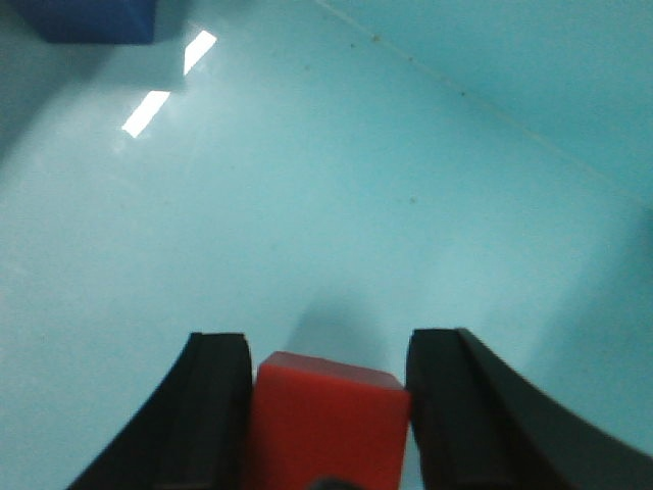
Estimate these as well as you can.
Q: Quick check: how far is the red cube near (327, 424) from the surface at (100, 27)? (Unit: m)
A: approximately 0.143 m
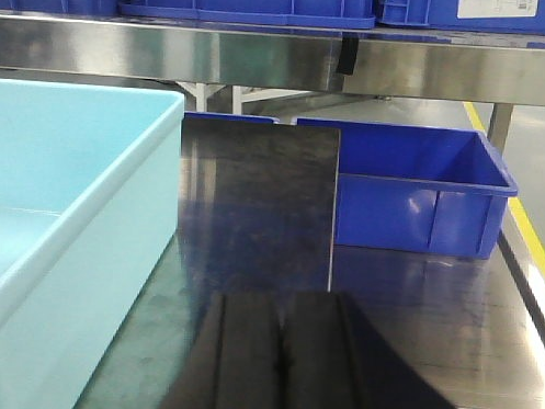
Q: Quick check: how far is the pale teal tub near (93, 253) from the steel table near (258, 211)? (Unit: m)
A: approximately 0.202 m
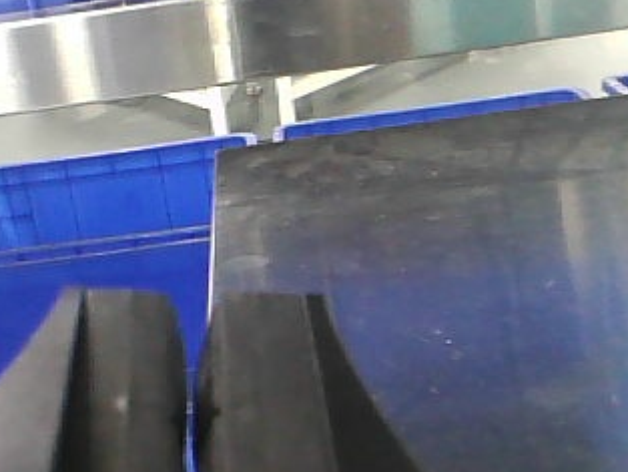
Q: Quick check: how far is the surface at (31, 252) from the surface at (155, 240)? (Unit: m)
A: approximately 0.145 m
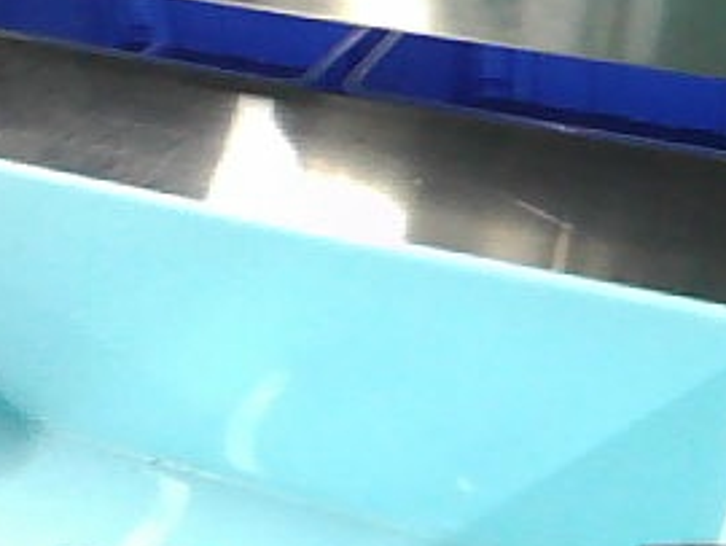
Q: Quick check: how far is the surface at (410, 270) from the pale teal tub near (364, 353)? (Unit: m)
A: approximately 0.033 m
